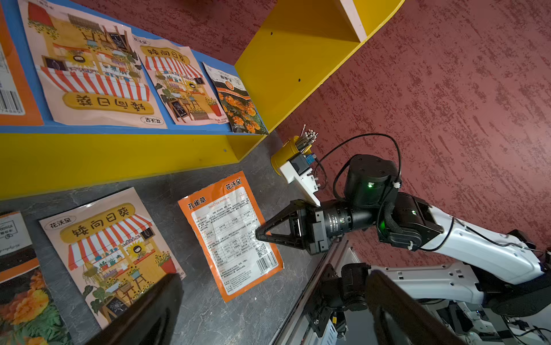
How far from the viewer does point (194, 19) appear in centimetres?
52.7

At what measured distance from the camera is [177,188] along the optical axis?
0.402 metres

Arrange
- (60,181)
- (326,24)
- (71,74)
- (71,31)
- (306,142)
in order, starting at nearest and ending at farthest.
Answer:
(71,74), (71,31), (60,181), (326,24), (306,142)

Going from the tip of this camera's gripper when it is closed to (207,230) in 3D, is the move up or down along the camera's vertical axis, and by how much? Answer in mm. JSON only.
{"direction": "down", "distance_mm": 37}

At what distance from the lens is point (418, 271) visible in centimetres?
41.6

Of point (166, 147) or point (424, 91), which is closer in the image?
point (166, 147)

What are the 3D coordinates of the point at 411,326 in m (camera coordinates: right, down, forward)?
(0.047, 0.049, 0.065)

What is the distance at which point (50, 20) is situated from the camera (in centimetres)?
23.2

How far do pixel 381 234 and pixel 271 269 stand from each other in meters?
0.193

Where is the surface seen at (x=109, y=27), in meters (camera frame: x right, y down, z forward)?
(-0.241, -0.198, 0.284)

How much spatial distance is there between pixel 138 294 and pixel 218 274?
0.116 metres

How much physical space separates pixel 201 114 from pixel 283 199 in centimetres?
38.5

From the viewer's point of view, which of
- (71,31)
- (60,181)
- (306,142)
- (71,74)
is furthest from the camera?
(306,142)

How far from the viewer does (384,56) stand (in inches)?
24.97

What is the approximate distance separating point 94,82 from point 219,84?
0.226 meters

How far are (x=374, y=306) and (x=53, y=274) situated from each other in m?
0.358

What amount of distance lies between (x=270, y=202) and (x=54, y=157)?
44.7 centimetres

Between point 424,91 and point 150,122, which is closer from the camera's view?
point 150,122

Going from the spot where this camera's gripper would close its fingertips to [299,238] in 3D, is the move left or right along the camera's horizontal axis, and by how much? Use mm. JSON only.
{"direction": "right", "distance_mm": 42}

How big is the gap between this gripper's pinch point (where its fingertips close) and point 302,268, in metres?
0.505

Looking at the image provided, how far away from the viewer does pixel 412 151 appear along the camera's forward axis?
0.640 meters

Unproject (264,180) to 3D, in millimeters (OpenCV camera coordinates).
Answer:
(-28, 27, 618)

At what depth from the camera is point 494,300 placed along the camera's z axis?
342mm

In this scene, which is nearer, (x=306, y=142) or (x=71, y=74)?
(x=71, y=74)

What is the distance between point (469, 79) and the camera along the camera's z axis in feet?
1.774

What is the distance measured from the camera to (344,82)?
71.1cm

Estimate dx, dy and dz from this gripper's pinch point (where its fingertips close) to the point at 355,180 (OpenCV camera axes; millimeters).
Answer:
(123, -37, 195)
